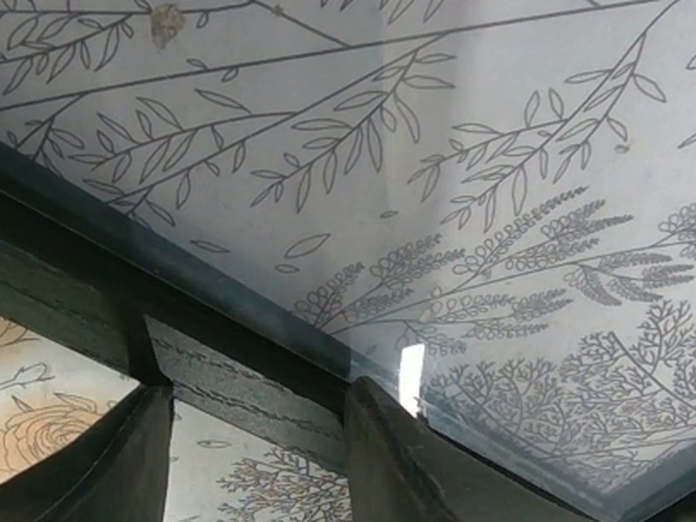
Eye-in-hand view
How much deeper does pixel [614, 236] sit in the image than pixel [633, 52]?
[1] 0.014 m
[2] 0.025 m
2
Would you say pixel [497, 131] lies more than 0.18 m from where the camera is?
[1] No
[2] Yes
1
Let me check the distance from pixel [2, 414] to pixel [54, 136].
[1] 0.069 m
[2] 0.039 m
1
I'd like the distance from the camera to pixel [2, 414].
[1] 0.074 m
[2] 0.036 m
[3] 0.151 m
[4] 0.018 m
3
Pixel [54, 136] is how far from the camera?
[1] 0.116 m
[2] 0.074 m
1
